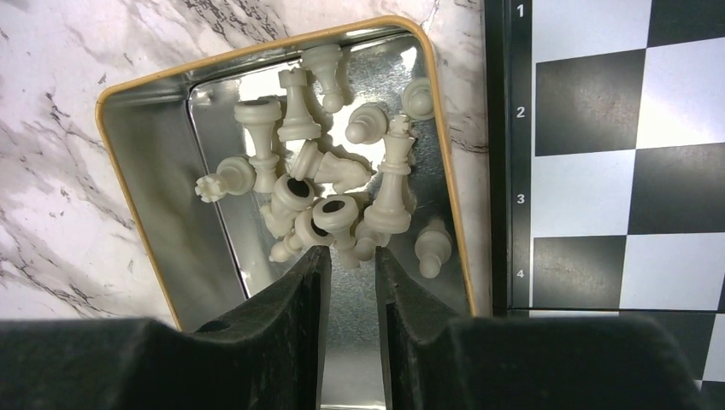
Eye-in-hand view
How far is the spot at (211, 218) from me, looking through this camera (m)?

approx. 0.18 metres

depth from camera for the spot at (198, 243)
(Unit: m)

approx. 0.17 metres

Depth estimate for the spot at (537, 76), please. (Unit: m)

approx. 0.12 metres

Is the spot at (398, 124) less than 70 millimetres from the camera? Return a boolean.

false

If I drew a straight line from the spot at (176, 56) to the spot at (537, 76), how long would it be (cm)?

approx. 15 centimetres

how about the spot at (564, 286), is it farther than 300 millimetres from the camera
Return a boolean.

false

